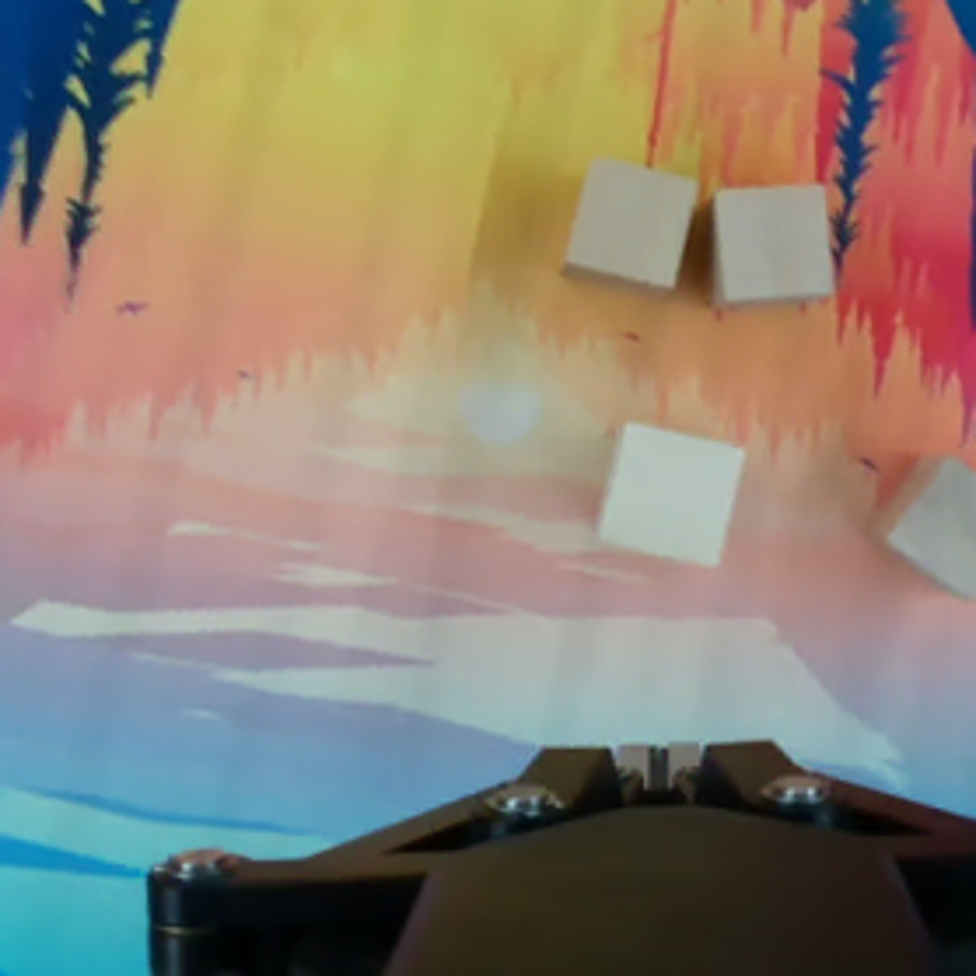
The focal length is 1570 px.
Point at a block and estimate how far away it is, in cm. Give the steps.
Position in the image: (676, 474)
Endpoints: (611, 480), (730, 510)
Span in pixels = sqrt((730 - 611)^2 + (510 - 480)^2) = 123 px
Real span: about 3.0 cm
Depth = focal length * real span / span in pixels = 1570 * 3.0 / 123 = 38.3 cm
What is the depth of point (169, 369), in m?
0.43
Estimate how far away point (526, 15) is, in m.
0.45
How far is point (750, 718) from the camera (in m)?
0.44
